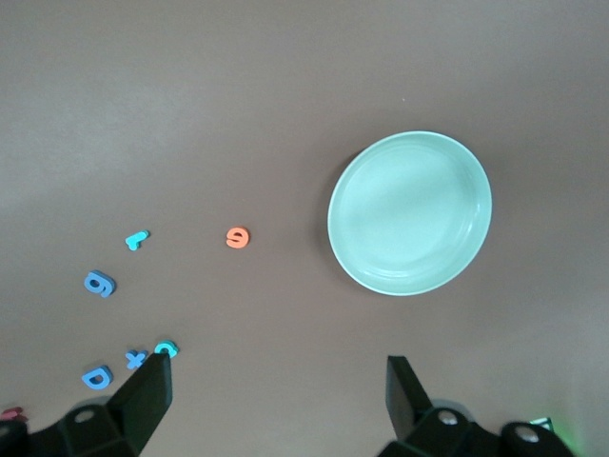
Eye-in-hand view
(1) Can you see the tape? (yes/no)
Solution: no
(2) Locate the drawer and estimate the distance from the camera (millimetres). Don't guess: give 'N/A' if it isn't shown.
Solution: N/A
